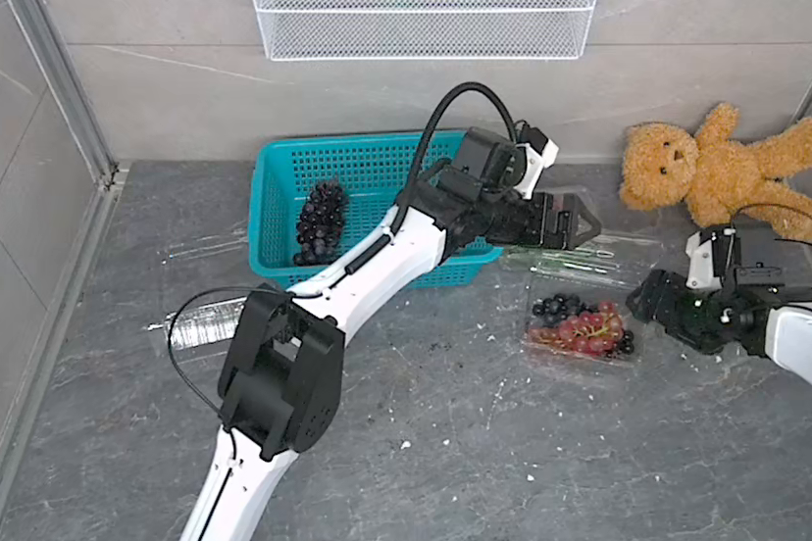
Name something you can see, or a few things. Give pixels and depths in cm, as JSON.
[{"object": "white wire mesh shelf", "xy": [315, 4], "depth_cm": 90.0}]
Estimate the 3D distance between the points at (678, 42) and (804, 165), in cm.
27.2
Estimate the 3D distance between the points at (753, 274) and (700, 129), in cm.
49.1
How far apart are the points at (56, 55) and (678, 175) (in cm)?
96.0
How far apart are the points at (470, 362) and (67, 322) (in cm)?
59.8
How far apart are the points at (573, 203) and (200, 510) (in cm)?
51.1
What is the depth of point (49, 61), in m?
1.063
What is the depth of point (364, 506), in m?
0.869
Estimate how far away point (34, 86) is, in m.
1.062
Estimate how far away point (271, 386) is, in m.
0.613
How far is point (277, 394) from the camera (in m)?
0.609
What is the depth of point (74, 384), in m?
0.976
